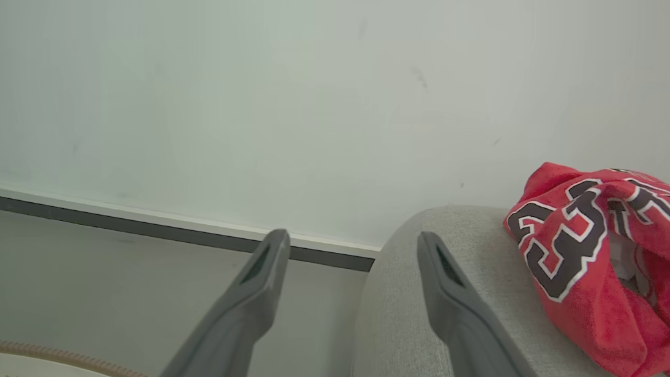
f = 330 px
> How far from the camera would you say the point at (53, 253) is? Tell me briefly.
The depth of the point at (53, 253) is 68.2 centimetres.
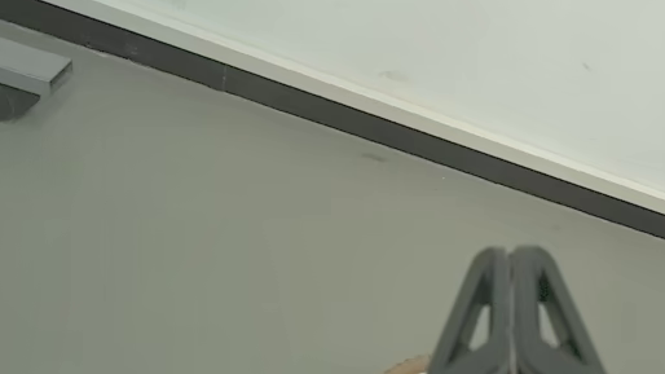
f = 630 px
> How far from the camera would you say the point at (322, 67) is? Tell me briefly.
The depth of the point at (322, 67) is 76.9 centimetres.
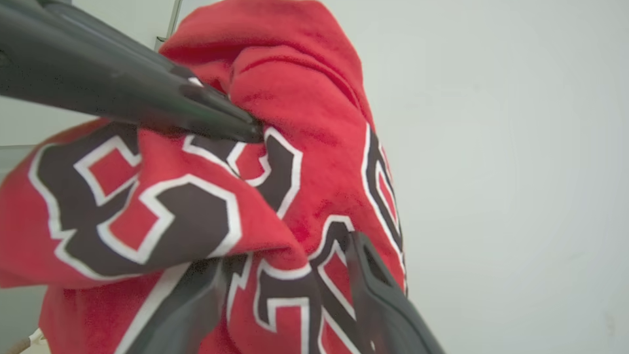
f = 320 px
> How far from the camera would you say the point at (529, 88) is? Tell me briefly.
The depth of the point at (529, 88) is 52.2 centimetres.
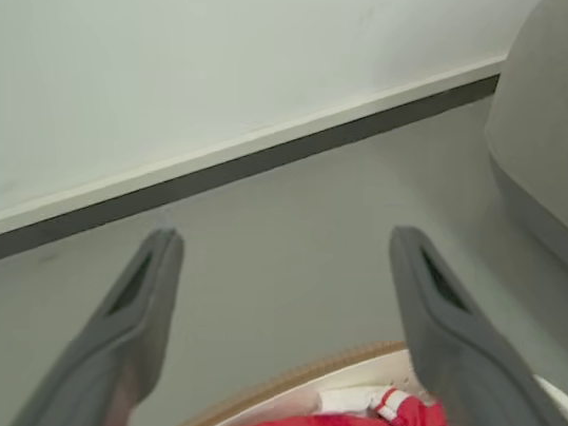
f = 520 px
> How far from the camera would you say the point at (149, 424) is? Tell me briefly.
The depth of the point at (149, 424) is 49.7 centimetres.
